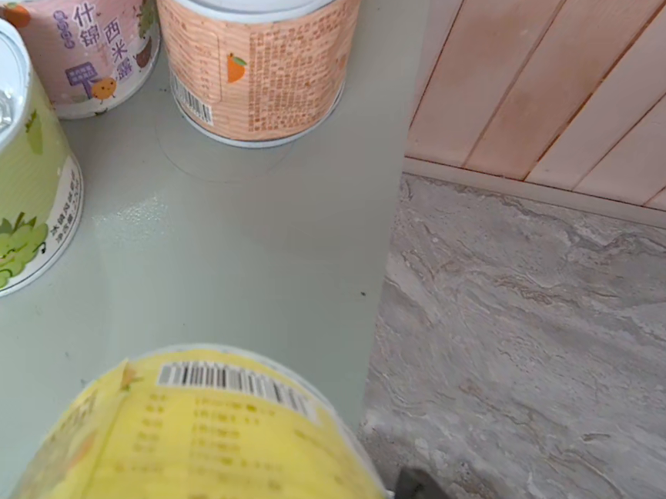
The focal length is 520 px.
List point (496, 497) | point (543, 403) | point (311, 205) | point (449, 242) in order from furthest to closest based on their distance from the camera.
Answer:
point (449, 242), point (543, 403), point (496, 497), point (311, 205)

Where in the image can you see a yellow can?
(222, 437)

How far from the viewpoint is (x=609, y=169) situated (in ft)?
2.14

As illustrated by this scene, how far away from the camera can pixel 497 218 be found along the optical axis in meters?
0.63

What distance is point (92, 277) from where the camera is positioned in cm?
17.3

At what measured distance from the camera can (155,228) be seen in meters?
0.18

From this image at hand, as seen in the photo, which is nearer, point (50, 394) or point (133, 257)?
point (50, 394)

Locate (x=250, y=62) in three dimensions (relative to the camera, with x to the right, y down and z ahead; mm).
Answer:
(-27, -58, 166)

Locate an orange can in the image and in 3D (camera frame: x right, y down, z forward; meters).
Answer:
(258,21), at (-0.023, -0.064, 0.151)

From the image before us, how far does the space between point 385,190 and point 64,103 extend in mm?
132

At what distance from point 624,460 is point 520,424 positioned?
0.08 meters

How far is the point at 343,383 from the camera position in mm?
175

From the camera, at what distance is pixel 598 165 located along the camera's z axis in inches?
25.54

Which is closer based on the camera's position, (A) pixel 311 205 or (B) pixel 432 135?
(A) pixel 311 205

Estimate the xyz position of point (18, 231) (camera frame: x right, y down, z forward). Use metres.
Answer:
(-0.099, -0.005, 0.145)

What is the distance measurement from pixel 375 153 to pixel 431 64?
15.02 inches

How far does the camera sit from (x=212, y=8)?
15.2 cm

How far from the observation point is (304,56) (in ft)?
0.56

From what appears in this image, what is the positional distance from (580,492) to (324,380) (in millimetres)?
437
